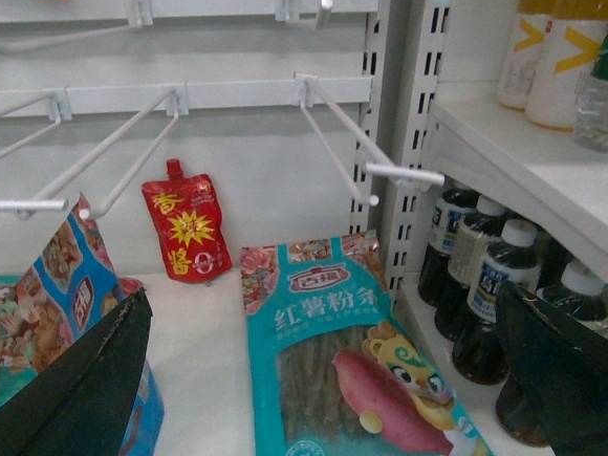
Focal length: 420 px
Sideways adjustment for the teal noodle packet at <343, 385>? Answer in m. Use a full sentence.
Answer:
The lateral offset of the teal noodle packet at <343, 385> from the gripper fingertips is 0.048 metres to the right.
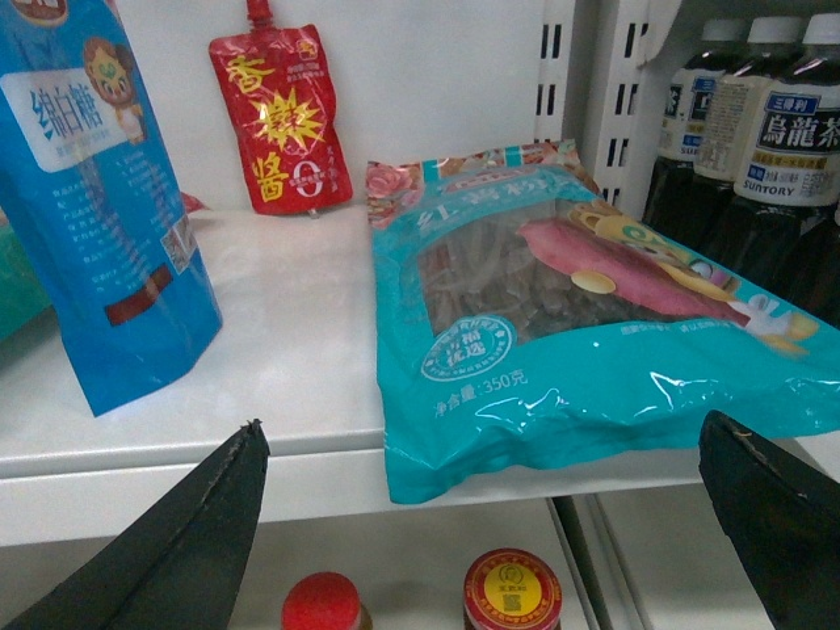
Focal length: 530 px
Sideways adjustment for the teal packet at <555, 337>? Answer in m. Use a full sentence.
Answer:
The lateral offset of the teal packet at <555, 337> from the gripper fingertips is 0.042 metres to the right.
